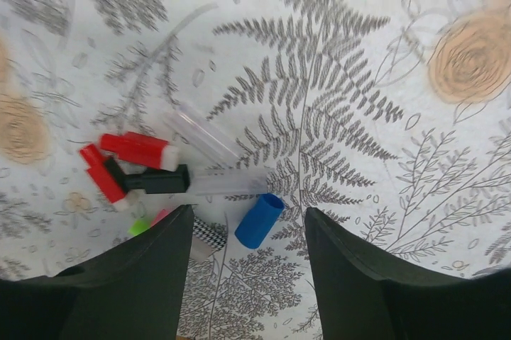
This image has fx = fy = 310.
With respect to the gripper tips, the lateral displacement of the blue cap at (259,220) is 0.5 centimetres to the right.
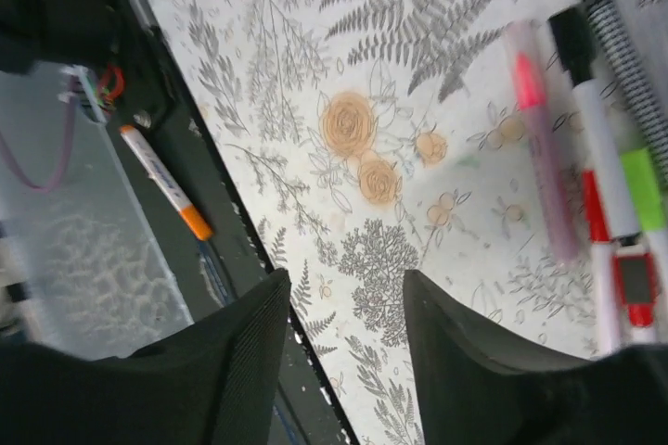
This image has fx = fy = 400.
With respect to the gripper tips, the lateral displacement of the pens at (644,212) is 12.7 centimetres to the right.
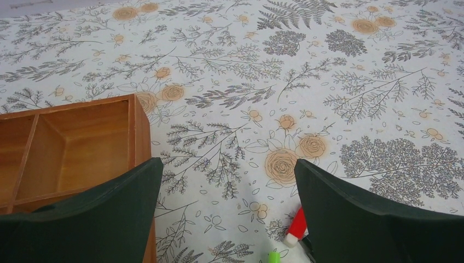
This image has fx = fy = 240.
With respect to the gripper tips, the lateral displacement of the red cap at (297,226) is 5.6 centimetres to the right.
